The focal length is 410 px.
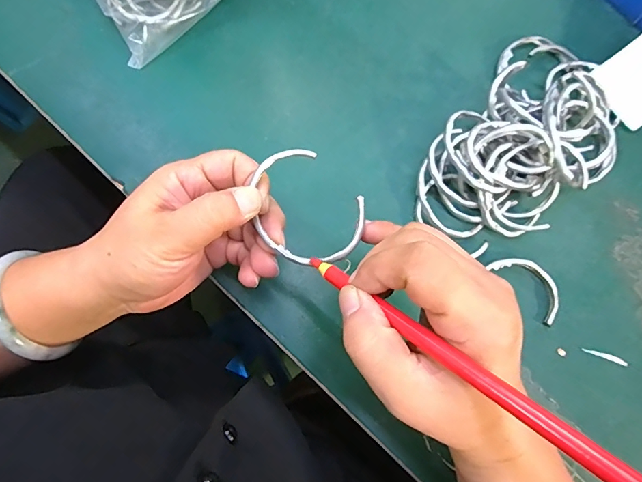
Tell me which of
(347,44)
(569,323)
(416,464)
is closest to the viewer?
(416,464)

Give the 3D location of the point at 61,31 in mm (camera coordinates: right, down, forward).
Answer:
(-216, -174, 319)

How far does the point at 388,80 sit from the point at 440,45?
0.059 m

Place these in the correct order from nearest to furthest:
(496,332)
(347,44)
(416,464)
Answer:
(496,332) → (416,464) → (347,44)

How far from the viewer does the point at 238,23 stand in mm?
335

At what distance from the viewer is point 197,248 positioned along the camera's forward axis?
211 millimetres

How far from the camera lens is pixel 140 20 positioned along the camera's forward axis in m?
0.311

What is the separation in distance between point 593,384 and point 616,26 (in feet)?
1.002

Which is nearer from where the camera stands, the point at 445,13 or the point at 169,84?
the point at 169,84

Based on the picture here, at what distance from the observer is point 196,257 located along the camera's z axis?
0.705ft

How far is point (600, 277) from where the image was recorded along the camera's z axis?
0.311 meters

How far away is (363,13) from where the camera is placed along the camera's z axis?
35.3 centimetres

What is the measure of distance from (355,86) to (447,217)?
0.130 metres

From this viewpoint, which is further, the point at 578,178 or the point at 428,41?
the point at 428,41

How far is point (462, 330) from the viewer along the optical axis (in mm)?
165

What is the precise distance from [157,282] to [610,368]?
0.302 meters

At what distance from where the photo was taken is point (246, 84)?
32.5 cm

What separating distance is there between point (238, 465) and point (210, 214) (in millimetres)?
134

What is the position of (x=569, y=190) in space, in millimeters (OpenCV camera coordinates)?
(191, -40, 323)

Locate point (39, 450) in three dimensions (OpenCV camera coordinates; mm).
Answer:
(-119, 89, 171)

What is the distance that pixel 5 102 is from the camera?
93.5 cm

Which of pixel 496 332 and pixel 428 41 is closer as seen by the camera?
pixel 496 332

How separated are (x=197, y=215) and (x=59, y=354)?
0.423 ft
